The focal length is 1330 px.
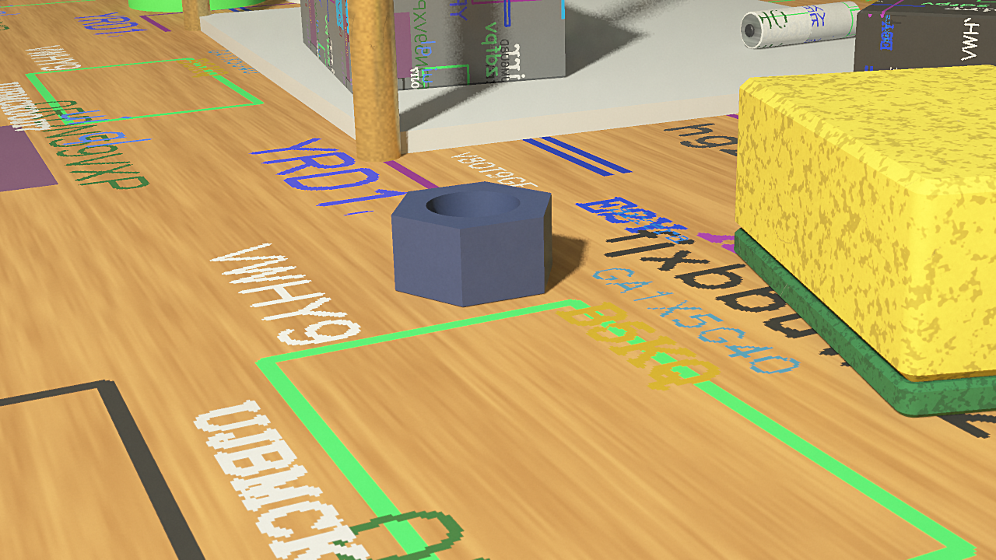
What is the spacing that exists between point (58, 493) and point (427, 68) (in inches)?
11.04

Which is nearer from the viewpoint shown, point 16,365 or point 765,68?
point 16,365

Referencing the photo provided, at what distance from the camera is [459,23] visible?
45.7cm

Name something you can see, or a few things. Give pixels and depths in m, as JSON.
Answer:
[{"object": "nut", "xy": [472, 244], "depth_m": 0.270}]

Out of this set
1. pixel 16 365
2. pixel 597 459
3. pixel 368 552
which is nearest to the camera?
pixel 368 552

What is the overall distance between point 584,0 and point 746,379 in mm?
461

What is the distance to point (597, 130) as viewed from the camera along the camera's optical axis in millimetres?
424

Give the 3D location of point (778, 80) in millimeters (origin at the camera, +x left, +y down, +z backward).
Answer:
(-60, -43, -286)

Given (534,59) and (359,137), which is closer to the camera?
(359,137)

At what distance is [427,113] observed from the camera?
0.422 metres

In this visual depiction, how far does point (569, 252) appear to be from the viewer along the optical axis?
307mm

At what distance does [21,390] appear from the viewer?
240mm

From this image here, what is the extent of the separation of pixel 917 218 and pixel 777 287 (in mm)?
67

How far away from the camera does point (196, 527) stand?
0.628 ft

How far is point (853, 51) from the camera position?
0.509 meters

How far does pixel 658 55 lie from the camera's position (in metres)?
0.512

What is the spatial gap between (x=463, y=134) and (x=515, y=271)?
0.138 metres

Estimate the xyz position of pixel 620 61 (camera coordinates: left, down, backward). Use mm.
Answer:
(-46, -83, -503)
